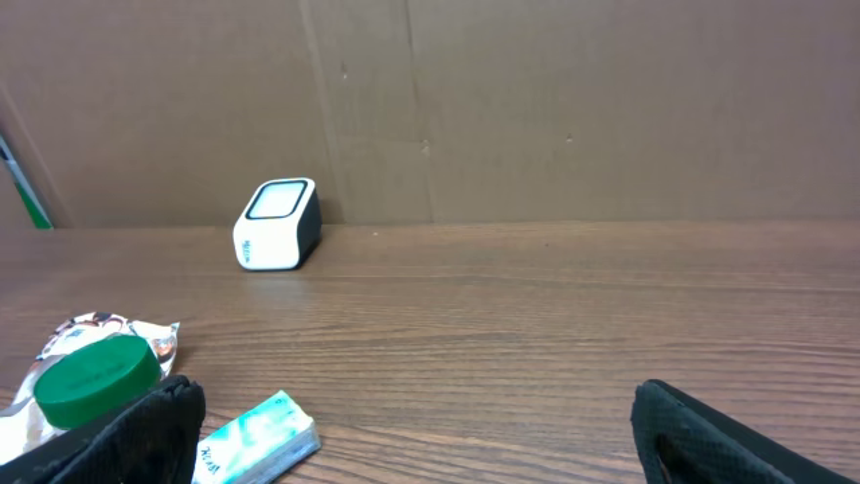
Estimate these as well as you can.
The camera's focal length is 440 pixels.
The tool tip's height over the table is 18cm.
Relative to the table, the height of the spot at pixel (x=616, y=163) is 8cm.
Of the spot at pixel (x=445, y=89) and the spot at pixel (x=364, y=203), the spot at pixel (x=445, y=89) is higher.
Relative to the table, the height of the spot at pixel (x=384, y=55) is 24cm.
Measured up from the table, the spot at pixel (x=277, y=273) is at 0cm.
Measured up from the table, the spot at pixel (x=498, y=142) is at 11cm.
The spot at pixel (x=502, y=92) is 18cm above the table.
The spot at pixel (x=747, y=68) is 18cm above the table.
